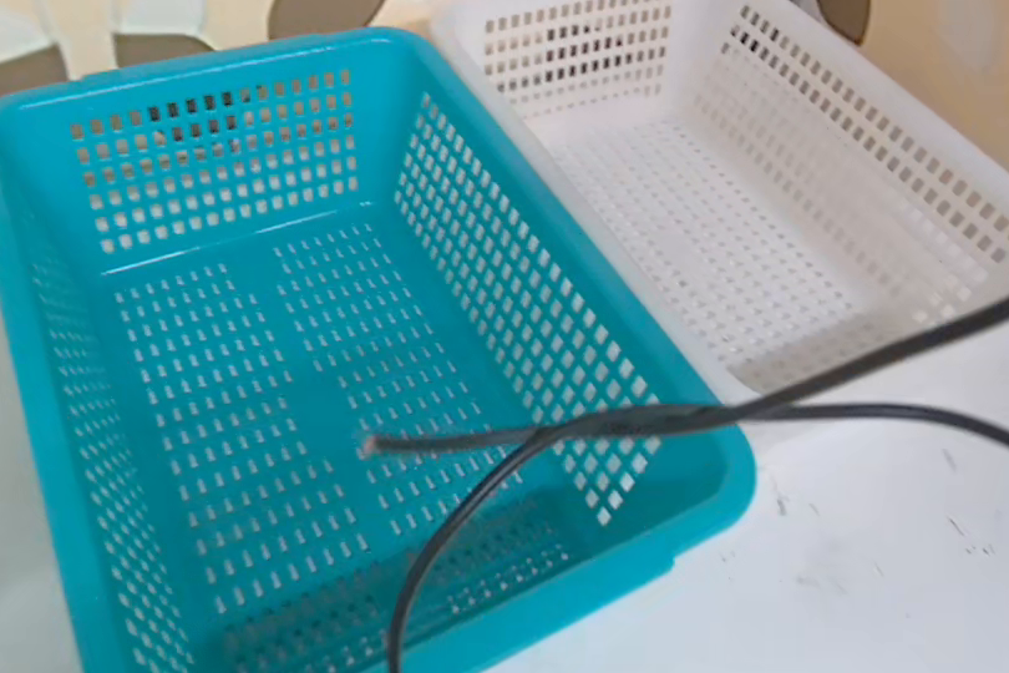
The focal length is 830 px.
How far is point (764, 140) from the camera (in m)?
0.612
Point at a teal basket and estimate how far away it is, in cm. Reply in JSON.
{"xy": [187, 79], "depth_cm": 46.7}
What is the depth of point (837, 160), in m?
0.564
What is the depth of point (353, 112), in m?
0.524
